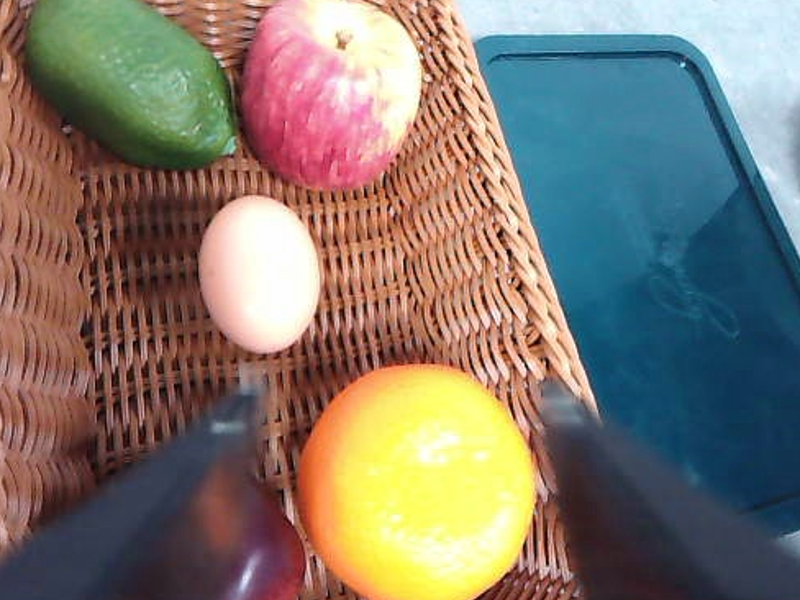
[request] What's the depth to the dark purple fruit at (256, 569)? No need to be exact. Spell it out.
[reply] Twenty centimetres.
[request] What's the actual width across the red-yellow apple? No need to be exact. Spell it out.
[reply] Seven centimetres.
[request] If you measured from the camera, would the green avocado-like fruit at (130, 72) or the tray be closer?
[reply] The green avocado-like fruit.
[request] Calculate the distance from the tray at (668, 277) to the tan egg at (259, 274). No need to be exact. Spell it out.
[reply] Twenty-two centimetres.
